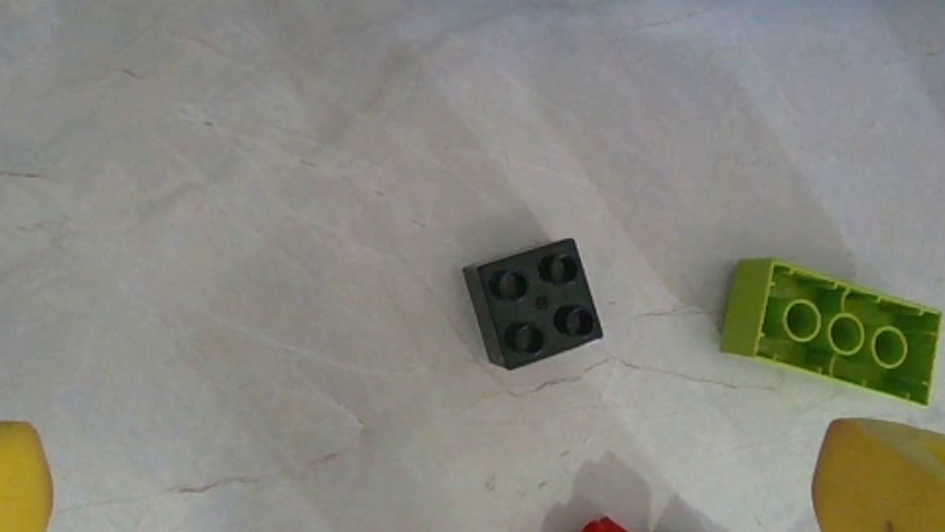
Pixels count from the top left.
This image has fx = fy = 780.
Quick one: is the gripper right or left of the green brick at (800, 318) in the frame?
left
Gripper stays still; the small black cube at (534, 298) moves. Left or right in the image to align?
left
